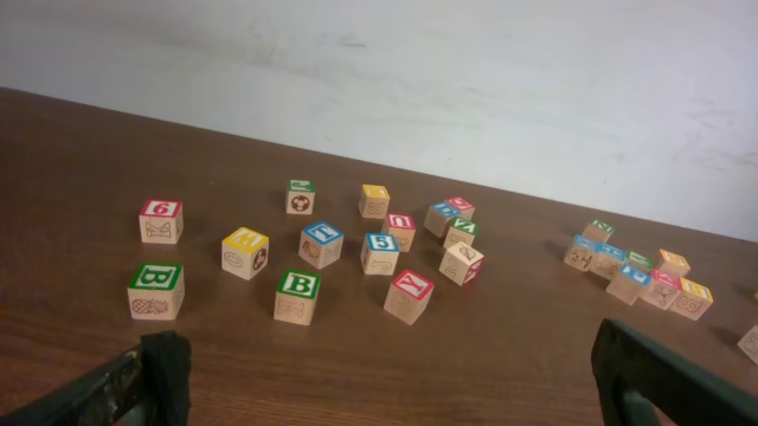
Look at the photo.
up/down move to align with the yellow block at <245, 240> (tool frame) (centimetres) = down 9.9
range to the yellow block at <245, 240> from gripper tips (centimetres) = 27.3
